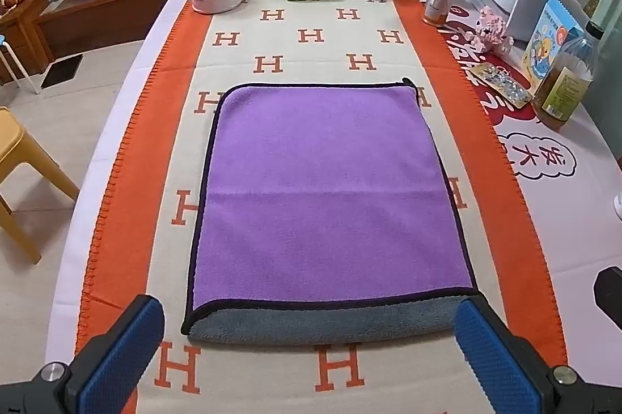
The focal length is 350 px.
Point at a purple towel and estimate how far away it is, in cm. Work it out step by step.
Pixel: (328, 231)
Opposite edges: (197, 217), (456, 209)
Span in pixels = sqrt((456 - 197)**2 + (217 - 209)**2) = 259 px
True span ~ 29.5 cm
Depth = focal length * true span / span in pixels = 350 * 29.5 / 259 = 39.9 cm
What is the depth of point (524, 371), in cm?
6.8
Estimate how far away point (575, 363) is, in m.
0.282
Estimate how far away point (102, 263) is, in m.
0.336
